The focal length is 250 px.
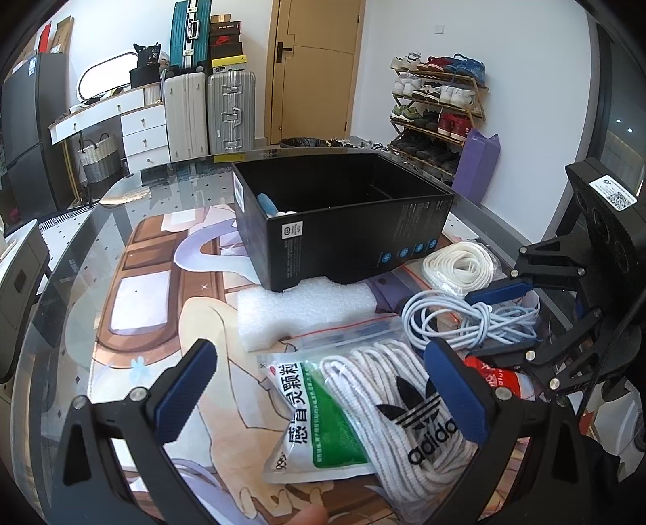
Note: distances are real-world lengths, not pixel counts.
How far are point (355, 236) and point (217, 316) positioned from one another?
11.5 centimetres

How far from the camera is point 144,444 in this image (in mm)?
41

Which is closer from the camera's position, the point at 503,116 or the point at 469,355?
the point at 469,355

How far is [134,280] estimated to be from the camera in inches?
7.12

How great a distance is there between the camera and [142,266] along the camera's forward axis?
0.643ft

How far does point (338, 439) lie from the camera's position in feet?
0.33

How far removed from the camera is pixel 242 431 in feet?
0.36

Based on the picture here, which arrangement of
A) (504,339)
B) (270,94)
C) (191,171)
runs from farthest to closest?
(270,94) → (191,171) → (504,339)

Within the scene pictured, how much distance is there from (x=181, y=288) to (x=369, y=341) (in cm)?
15.3

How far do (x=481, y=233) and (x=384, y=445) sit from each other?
13.60 inches

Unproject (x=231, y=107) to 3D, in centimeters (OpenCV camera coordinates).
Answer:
(-63.3, -112.7, 138.8)

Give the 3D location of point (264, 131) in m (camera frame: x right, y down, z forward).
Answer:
(-0.551, -1.314, 2.067)

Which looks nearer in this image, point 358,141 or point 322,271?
point 322,271

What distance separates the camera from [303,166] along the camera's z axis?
236 millimetres

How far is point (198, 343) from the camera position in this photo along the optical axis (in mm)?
98

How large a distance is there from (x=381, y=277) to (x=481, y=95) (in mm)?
1694

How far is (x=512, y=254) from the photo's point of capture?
306 mm

